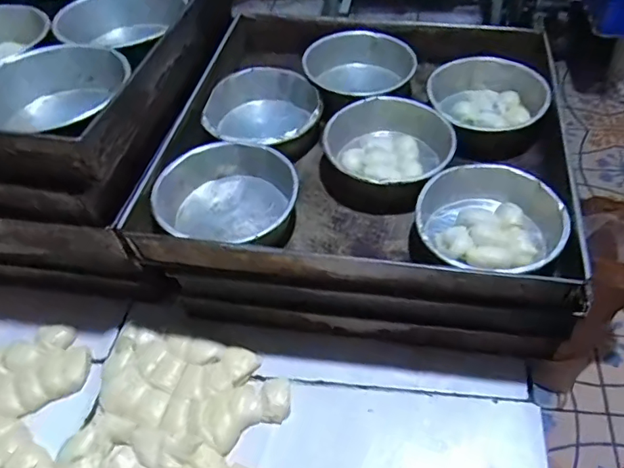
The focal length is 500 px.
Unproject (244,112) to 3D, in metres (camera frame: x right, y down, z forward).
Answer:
(-0.095, -0.173, 0.728)

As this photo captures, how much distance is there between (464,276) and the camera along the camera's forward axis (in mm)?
468

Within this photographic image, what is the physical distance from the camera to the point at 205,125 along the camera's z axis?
2.098ft

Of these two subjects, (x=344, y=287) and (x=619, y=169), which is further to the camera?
(x=619, y=169)

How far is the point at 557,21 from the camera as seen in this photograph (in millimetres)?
2369

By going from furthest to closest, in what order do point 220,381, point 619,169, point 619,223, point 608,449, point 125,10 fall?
point 619,169 → point 608,449 → point 619,223 → point 125,10 → point 220,381

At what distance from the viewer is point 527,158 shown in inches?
24.60

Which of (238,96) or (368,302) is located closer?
(368,302)

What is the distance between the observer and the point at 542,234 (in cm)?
53.8

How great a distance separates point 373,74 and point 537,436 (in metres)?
0.560

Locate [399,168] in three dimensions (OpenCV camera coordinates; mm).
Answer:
(107, -80, 608)

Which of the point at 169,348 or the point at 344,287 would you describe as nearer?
the point at 344,287

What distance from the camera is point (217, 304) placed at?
0.609 metres

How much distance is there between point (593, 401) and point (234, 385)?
122.7 cm

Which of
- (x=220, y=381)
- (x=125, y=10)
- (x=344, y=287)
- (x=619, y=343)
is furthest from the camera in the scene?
(x=619, y=343)

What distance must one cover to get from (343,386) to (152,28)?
1.707 ft

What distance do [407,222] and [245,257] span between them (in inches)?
7.27

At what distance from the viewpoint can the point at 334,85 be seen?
82.6 centimetres

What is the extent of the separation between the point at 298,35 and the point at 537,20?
2.120 meters

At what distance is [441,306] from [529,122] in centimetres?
26.2

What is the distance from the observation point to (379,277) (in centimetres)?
49.5

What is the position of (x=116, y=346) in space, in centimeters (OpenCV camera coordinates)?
(-23.1, 13.3, 61.4)

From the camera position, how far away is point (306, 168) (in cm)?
63.3
